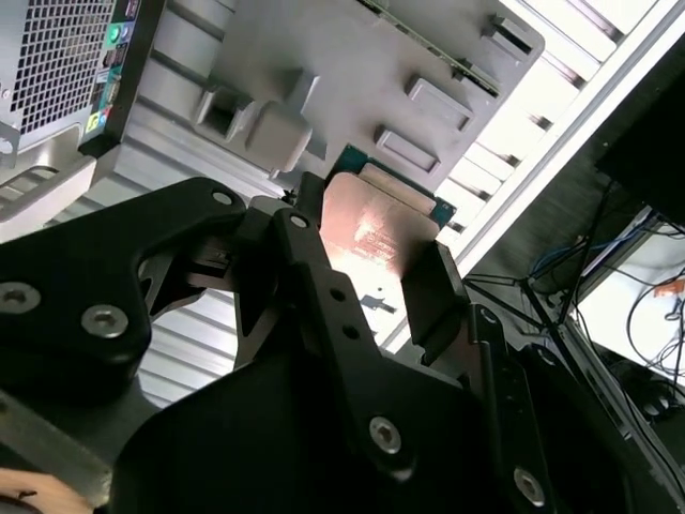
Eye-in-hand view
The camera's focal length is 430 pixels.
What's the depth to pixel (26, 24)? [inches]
7.8 in

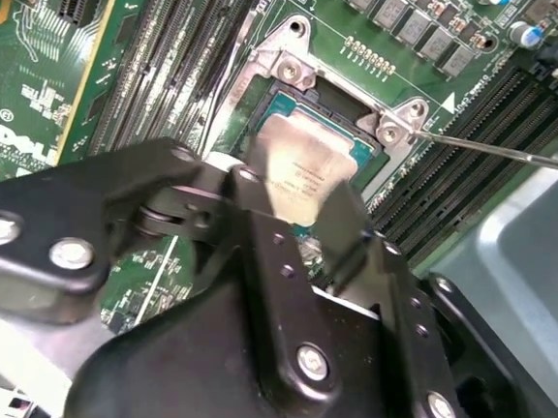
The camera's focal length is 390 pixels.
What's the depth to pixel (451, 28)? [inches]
5.3 in

